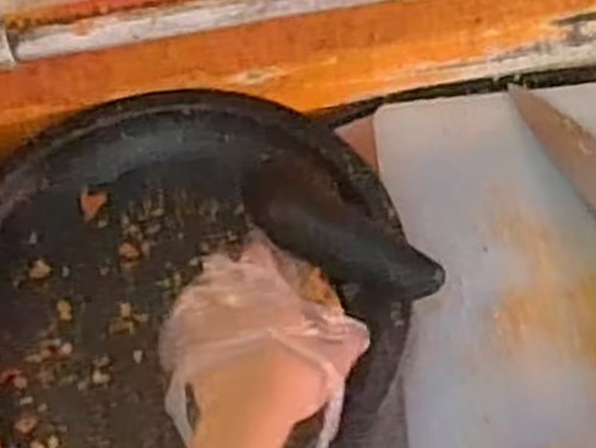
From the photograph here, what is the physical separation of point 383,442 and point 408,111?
24.8 cm

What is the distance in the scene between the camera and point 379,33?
65.4 centimetres

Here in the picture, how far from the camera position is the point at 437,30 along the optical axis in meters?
0.66

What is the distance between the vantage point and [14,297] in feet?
2.09

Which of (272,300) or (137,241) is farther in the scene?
(137,241)

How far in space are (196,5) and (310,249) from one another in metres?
0.16

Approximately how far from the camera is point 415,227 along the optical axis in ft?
2.12

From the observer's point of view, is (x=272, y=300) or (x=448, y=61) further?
(x=448, y=61)

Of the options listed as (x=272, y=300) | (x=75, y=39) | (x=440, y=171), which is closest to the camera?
(x=272, y=300)

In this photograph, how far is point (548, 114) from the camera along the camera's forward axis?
67.6cm

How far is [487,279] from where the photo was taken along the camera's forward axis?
628 mm

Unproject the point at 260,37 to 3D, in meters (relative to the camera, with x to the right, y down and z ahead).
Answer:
(-0.024, -0.125, 0.649)

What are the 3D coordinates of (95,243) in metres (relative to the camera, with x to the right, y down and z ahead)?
(-0.132, 0.012, 0.655)

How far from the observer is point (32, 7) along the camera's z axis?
1.920 ft

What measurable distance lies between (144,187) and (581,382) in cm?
31.5

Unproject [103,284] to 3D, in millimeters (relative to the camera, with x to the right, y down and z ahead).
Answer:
(-124, 38, 644)

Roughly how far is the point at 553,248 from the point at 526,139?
0.09 metres

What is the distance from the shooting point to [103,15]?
59.5 centimetres

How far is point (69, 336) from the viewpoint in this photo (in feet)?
2.06

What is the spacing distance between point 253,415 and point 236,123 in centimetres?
25.2

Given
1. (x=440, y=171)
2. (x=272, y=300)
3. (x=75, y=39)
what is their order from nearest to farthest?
(x=272, y=300) → (x=75, y=39) → (x=440, y=171)

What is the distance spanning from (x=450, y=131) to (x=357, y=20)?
0.10 metres
